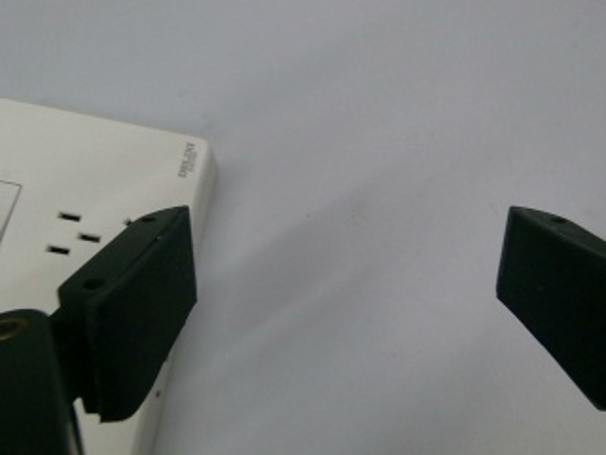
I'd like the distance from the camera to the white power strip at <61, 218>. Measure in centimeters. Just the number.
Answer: 15.4
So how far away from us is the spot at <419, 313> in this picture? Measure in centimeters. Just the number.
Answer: 18.2
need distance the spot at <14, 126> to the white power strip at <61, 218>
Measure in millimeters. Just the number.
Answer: 43
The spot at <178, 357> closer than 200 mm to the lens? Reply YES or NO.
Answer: YES
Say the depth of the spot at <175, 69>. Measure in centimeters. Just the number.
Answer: 20.2
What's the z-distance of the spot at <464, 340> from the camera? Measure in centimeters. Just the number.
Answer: 18.1
